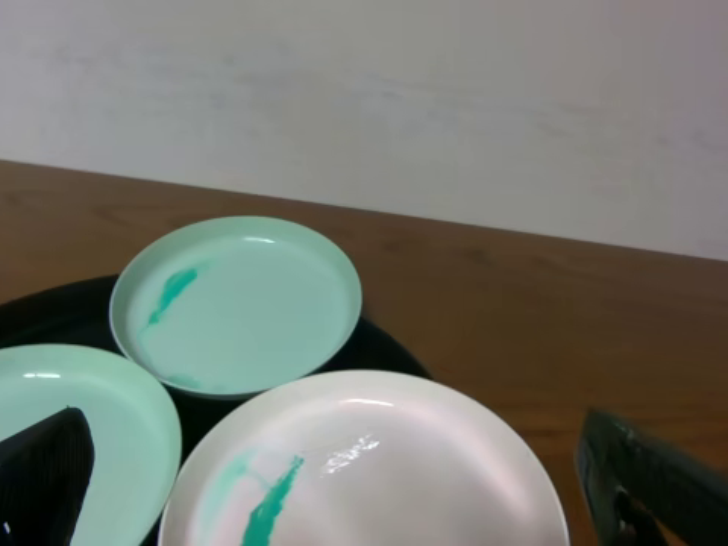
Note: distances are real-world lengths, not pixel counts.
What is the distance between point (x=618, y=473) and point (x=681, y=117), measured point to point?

Close to 58 cm.

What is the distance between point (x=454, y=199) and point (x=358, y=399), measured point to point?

Close to 36 cm.

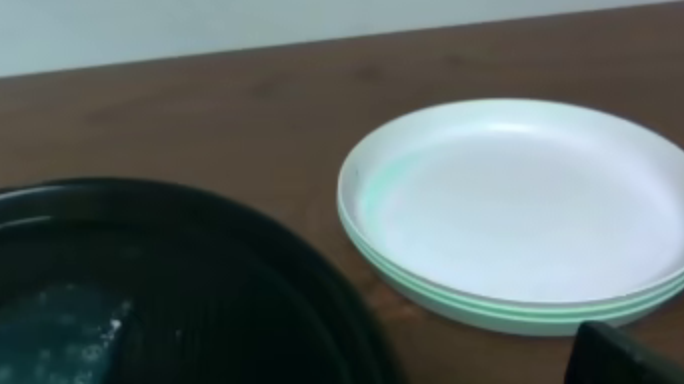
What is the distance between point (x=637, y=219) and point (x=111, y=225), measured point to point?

Close to 29 cm.

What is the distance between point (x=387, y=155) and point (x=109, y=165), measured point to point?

Close to 20 cm.

